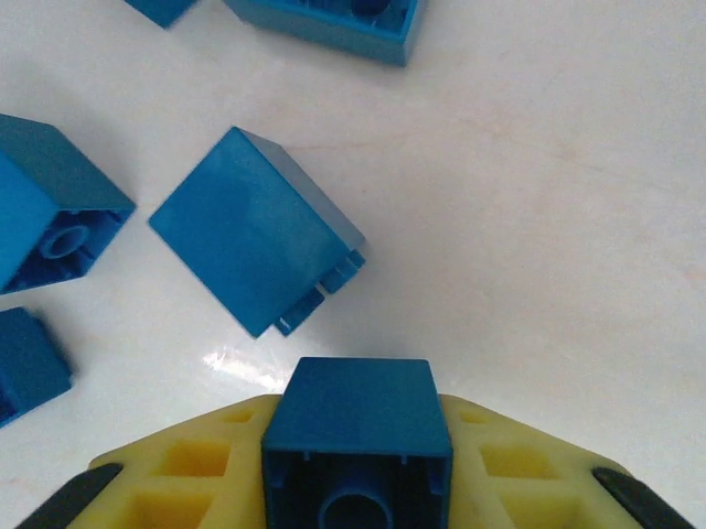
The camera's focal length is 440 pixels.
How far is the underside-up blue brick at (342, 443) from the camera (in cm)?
7.0
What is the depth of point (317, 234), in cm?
9.5
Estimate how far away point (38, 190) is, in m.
0.104
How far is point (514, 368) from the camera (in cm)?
12.4
